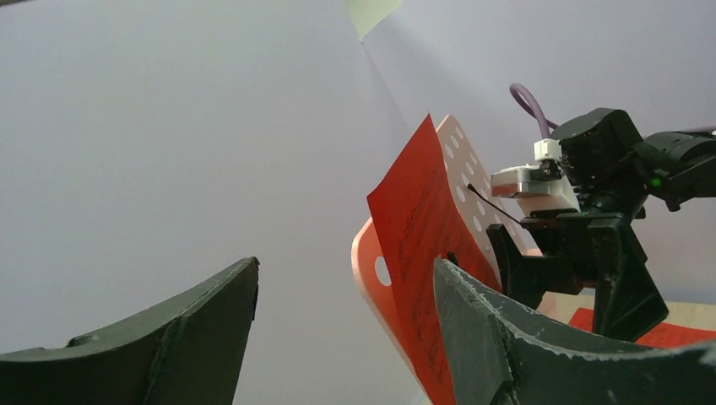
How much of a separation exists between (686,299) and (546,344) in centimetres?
107.2

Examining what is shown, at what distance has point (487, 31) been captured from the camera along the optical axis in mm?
809

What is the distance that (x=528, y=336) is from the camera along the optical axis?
71mm

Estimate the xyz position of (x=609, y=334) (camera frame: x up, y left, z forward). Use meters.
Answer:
(-0.105, -0.200, 0.292)

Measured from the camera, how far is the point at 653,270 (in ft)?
2.81

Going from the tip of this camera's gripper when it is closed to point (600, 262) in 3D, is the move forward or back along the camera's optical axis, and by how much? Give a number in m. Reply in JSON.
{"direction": "forward", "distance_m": 0.151}

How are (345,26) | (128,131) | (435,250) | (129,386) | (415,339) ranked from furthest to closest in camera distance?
(345,26), (128,131), (435,250), (415,339), (129,386)

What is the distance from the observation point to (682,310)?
811 mm

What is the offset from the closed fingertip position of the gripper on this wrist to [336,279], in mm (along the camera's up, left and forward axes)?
(-157, 59, 744)

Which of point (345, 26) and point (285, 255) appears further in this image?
point (345, 26)

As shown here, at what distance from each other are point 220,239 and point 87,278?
0.733 feet

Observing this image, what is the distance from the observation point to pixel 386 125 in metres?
1.06

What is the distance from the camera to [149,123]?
2.200ft

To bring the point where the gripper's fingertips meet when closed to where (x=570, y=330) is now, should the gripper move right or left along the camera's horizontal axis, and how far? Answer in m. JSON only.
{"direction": "right", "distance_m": 0.052}

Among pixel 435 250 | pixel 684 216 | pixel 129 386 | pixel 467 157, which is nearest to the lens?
pixel 129 386

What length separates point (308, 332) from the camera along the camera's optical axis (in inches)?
33.03

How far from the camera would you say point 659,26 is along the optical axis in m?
0.62

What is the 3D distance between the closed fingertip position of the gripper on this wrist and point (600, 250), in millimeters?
253

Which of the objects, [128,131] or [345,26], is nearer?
[128,131]

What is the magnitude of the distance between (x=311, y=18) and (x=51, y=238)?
74.5cm

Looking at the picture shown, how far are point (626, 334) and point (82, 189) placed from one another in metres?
0.76

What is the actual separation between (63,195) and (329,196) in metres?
0.52

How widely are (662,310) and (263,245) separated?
67.4 cm

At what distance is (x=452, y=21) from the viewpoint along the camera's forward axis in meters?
0.85

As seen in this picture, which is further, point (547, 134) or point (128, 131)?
point (128, 131)

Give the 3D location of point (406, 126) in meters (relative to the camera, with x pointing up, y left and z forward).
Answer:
(0.243, -0.130, 1.107)

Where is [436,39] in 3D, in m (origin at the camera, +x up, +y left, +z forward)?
(0.415, -0.182, 0.899)
